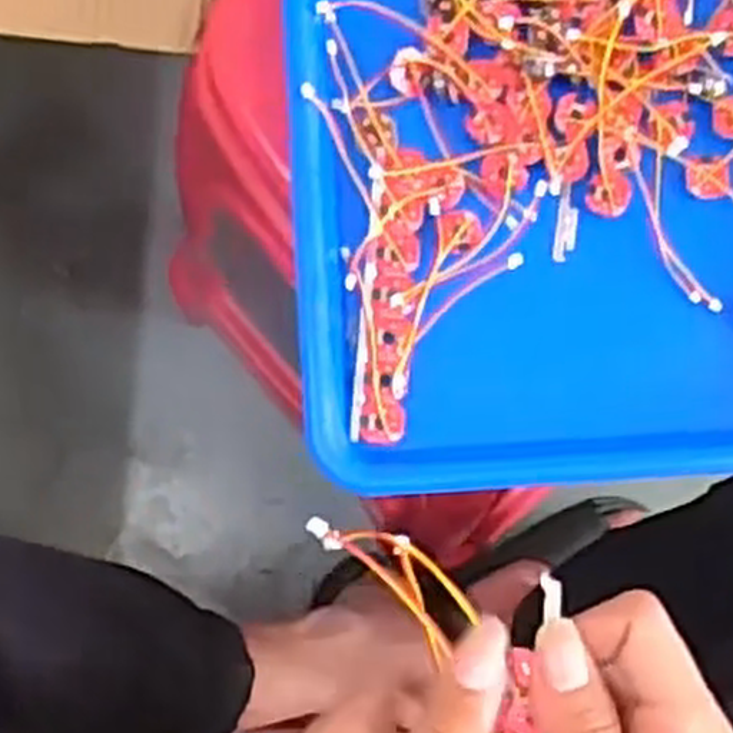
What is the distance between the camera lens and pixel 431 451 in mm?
510

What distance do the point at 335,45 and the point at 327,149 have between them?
51 mm

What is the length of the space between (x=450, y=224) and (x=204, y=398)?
0.494 metres

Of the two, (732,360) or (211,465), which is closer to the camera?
(732,360)

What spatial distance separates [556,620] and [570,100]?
0.306 m

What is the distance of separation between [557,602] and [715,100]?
12.75 inches

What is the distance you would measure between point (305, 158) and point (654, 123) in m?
0.162

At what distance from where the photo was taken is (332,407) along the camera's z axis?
1.645 feet

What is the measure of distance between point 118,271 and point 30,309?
0.269 ft

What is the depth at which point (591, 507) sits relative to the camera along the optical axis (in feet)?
3.140

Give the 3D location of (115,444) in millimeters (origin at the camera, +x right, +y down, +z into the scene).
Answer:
(-214, 68, 986)

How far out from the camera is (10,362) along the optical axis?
3.269ft

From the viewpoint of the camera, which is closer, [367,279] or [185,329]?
[367,279]

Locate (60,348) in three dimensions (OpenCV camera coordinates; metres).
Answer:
(-0.262, -0.013, 1.001)

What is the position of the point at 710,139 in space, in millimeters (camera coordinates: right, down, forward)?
(160, -104, 542)

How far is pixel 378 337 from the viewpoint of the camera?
518 mm

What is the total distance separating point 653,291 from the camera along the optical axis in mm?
539

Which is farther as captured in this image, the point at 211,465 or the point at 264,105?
the point at 211,465

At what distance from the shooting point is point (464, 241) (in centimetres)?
52.5

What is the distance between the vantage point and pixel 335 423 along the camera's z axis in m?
0.502

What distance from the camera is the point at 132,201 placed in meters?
0.993
